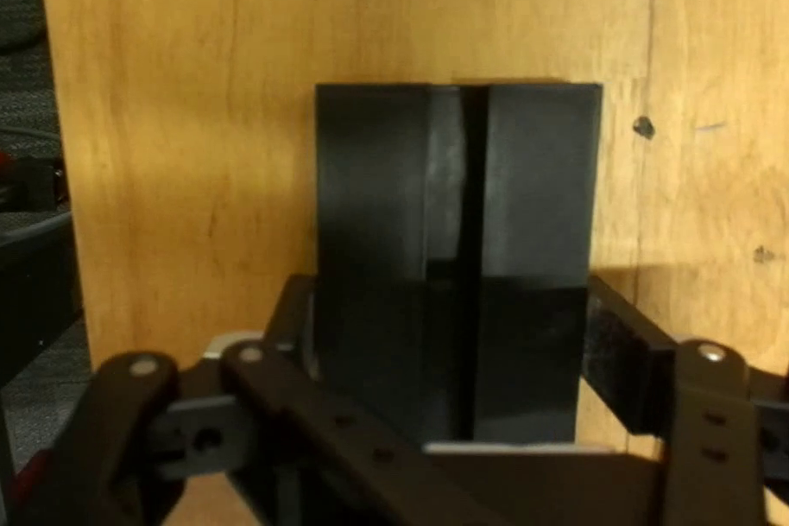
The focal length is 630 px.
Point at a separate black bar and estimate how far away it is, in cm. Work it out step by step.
Pixel: (542, 117)
Endpoints: (482, 260), (588, 265)
Size in pixels = √((588 − 482)² + (265 − 260)²) = 106 px
Real size ≈ 2.5 cm
Distance from the camera = focal length × real size / size in pixels = 630 × 2.5 / 106 = 14.9 cm
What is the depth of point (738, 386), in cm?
11.0
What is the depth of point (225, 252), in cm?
16.0
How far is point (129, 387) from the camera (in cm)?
10.6
